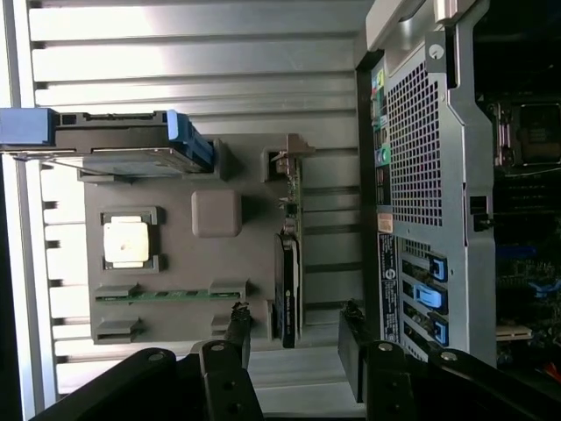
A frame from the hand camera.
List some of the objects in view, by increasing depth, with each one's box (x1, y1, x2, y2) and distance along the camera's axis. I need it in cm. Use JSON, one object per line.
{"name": "silver computer case", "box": [366, 0, 496, 365], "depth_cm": 21.4}
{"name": "CPU processor", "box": [101, 207, 160, 275], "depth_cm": 33.0}
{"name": "green RAM stick", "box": [96, 290, 240, 303], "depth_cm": 33.5}

